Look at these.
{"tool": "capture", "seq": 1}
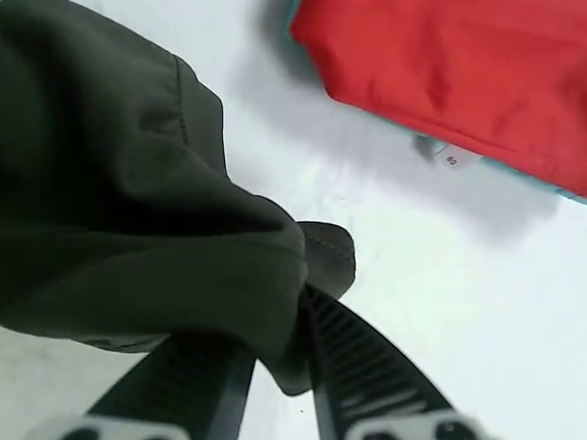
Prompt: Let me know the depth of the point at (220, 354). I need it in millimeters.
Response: Approximately 103 millimetres.

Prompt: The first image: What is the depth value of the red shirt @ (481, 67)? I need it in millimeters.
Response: Approximately 187 millimetres.

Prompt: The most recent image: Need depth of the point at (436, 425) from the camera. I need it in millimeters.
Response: Approximately 76 millimetres.

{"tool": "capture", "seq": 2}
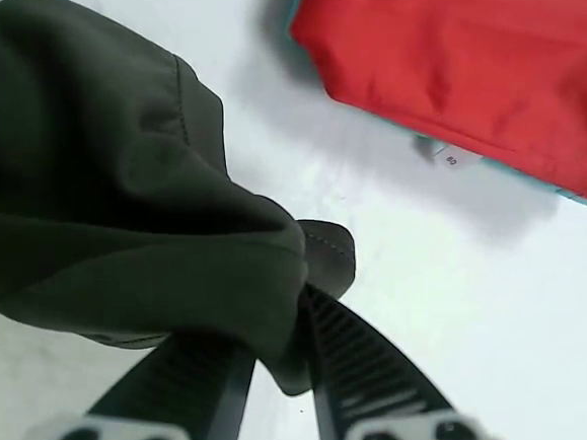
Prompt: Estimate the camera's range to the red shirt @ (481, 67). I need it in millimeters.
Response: Approximately 187 millimetres.

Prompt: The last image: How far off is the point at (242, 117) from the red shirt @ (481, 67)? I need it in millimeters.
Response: Approximately 102 millimetres.

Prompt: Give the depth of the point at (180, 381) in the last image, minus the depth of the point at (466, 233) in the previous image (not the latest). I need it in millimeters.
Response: -128 millimetres.

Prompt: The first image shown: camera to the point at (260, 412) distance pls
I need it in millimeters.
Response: Approximately 203 millimetres.

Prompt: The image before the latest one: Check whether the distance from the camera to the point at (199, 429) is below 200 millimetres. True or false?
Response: True.

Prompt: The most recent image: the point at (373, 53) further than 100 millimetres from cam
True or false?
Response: True.

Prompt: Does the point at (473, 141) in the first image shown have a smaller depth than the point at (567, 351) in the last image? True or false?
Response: True.

